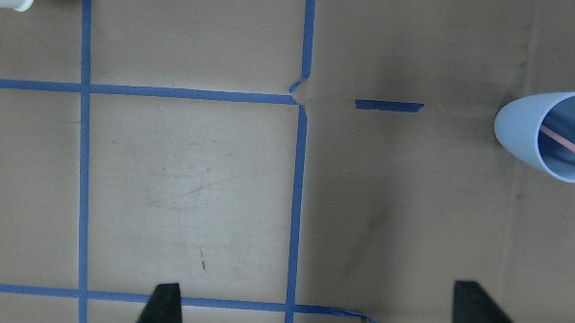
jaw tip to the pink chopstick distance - 39.0 cm
